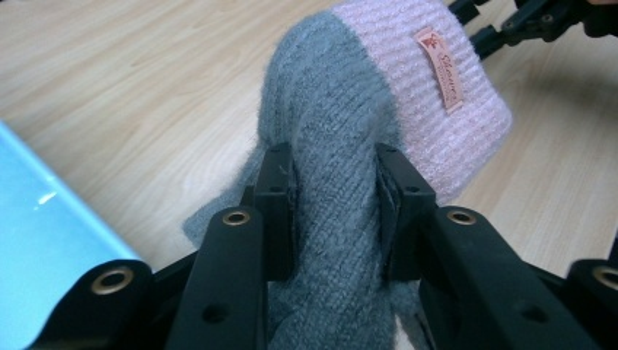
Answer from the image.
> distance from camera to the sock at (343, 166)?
9.2 cm or so.
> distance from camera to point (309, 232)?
9.1 cm or so.
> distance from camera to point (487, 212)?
24.4 cm or so.
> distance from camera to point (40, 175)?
24.2 cm or so.
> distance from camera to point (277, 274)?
8.5 cm or so.
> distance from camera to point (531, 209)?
24.7 cm or so.
